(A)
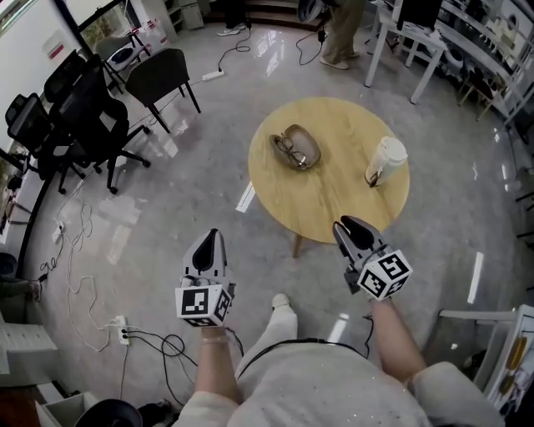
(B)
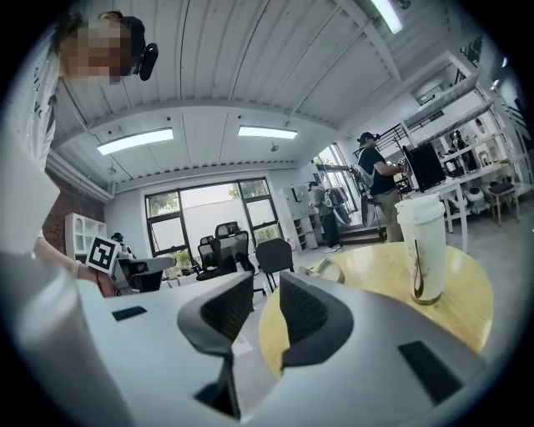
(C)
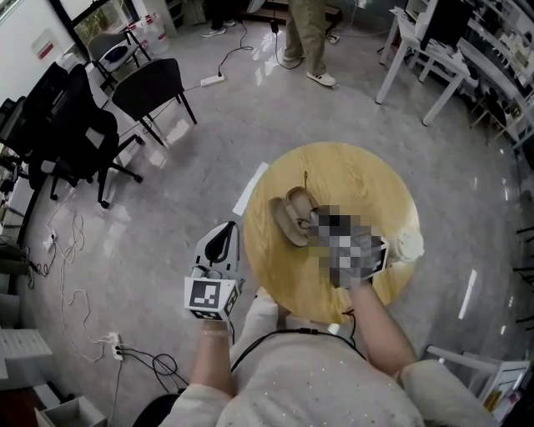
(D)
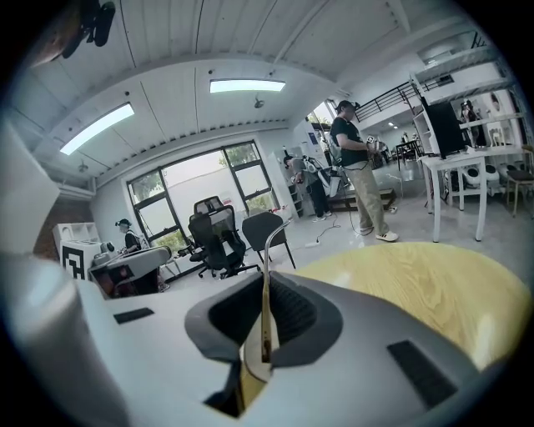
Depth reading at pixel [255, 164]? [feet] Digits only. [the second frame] 11.5
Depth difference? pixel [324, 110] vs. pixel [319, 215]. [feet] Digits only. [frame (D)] 5.4
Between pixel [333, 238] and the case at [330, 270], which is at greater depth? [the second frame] pixel [333, 238]
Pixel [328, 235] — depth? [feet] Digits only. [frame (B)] 8.6
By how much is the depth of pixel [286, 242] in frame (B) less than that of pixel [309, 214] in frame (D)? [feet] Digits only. 5.1
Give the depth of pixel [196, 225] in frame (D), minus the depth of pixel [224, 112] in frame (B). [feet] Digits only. -1.5
